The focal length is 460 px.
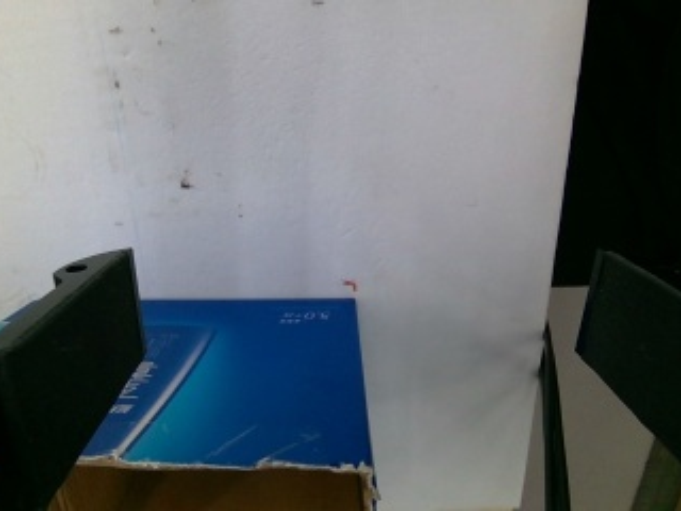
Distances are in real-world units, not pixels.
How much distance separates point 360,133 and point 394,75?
4.1 cm

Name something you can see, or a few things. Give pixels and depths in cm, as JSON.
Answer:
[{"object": "box", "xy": [230, 373], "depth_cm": 25.0}]

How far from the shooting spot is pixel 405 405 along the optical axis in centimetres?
38.0

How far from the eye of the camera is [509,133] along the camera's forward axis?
0.311m

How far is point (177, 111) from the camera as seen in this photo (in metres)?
0.298

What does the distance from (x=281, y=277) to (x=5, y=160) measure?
0.207m

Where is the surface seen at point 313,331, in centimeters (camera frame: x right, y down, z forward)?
(-1.7, 4.9, 29.6)

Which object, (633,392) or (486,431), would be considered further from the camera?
(486,431)

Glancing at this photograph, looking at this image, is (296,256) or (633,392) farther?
(296,256)

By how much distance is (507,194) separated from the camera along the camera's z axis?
1.066 ft

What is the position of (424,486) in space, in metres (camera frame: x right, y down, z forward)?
(0.074, 0.204, 0.410)

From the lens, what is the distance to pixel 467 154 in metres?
0.315

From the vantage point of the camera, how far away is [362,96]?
300 mm

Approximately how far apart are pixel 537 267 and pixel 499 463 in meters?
0.181

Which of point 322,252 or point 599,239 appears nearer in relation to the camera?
point 322,252

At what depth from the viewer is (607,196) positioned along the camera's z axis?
409mm

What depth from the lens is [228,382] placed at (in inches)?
9.50

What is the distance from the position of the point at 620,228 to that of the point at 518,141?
175 millimetres
